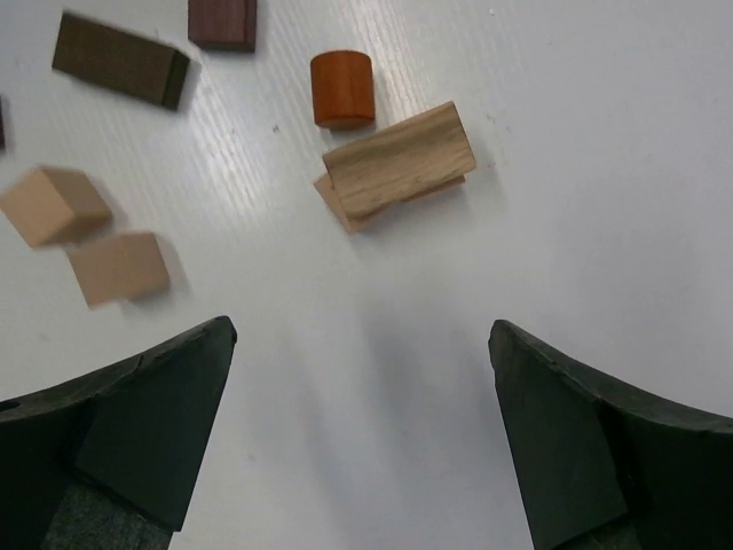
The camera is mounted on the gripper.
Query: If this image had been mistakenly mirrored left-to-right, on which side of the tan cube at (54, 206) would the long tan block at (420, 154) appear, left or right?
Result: left
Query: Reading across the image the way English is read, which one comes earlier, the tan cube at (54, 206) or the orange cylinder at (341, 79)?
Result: the tan cube
